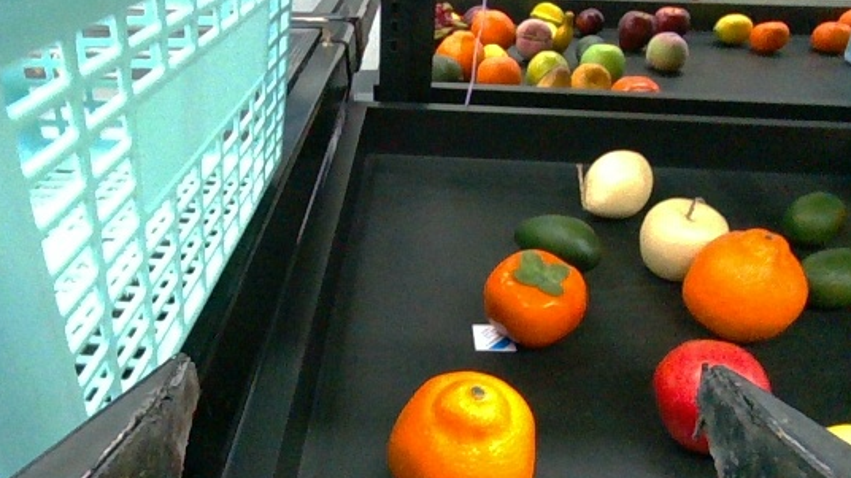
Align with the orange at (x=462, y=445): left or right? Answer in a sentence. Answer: With the gripper as reference, the orange at (x=462, y=445) sits to the right.
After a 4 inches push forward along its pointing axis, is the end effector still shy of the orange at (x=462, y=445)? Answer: yep
